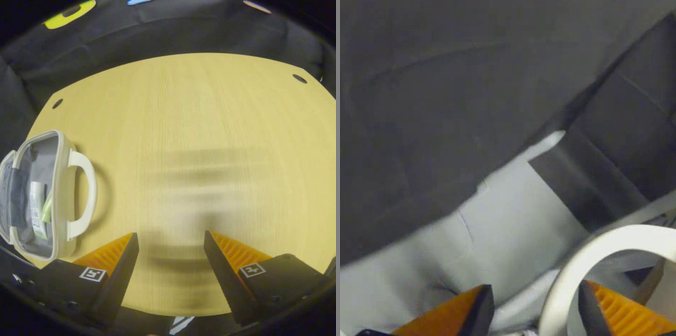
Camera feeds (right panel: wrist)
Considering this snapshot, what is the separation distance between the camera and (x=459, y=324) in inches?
3.37

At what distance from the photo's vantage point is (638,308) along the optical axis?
3.36 inches

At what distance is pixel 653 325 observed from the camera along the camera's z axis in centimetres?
6.5

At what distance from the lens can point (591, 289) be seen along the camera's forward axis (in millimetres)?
121

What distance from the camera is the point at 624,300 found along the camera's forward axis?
0.322 ft

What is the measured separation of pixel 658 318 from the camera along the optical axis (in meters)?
0.070

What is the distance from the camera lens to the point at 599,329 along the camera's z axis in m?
0.077

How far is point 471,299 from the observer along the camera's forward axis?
11.6cm

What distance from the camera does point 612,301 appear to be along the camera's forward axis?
0.331 ft
